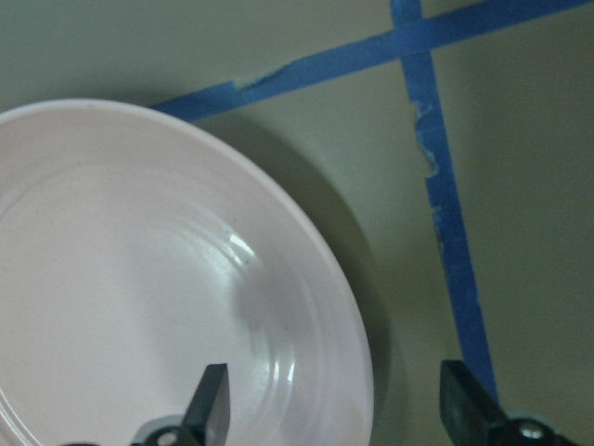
Distance of the cream-white plate seen at x=158, y=259 from the gripper fingertips? Use inches.
3.3 inches.
